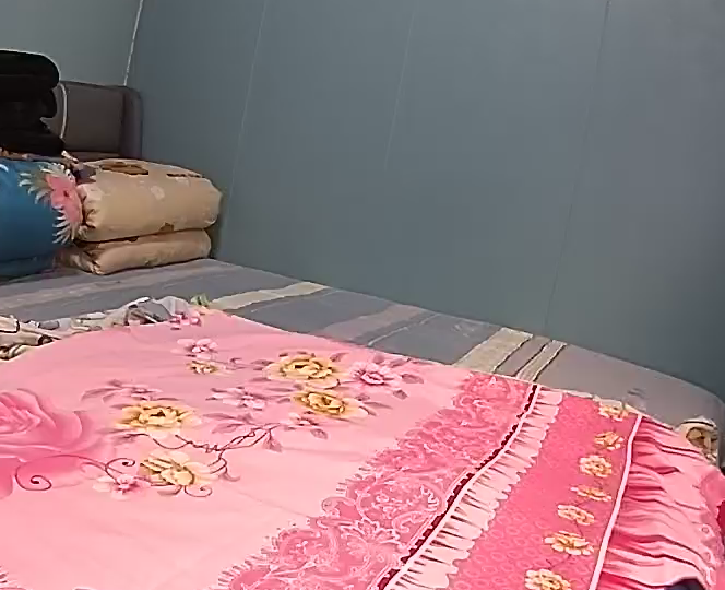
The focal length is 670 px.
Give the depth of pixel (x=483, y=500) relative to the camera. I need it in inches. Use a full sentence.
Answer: Pixel (x=483, y=500) appears at a camera distance of 30.5 inches.
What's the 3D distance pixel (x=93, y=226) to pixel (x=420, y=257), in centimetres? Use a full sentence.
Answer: The direct distance between pixel (x=93, y=226) and pixel (x=420, y=257) works out to 98.9 centimetres.
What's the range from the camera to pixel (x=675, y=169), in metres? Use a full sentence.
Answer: Along the camera's viewing axis, pixel (x=675, y=169) is 1.692 metres out.
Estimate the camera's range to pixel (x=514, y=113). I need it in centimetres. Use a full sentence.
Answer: Measured from the camera, pixel (x=514, y=113) is 190.3 centimetres away.
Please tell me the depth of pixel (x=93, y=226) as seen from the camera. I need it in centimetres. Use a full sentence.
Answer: The distance from the camera to pixel (x=93, y=226) is 182.4 centimetres.
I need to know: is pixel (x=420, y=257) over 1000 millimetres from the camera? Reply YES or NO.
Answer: YES
